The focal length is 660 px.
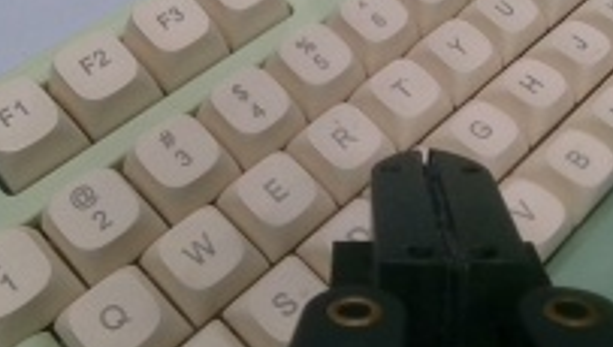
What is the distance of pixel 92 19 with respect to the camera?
201mm

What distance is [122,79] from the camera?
0.14 m

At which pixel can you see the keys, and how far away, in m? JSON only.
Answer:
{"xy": [342, 131], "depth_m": 0.140}

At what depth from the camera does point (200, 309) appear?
121 mm

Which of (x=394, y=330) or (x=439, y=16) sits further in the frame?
(x=439, y=16)

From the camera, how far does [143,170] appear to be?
0.13m

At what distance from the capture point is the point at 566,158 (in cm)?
13.7

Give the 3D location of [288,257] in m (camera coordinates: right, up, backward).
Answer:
(-0.003, -0.016, -0.125)

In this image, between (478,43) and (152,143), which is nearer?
(152,143)

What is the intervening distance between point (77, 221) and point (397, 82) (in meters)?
0.07

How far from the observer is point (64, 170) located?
137 millimetres

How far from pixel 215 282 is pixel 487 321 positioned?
2.40 inches

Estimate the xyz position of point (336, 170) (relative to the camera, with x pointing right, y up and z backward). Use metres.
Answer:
(0.006, 0.001, -0.135)

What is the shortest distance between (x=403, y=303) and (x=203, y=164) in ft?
0.23

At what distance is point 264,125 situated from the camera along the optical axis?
138 mm

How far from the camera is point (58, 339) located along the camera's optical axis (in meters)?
0.12

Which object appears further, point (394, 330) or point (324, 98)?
point (324, 98)
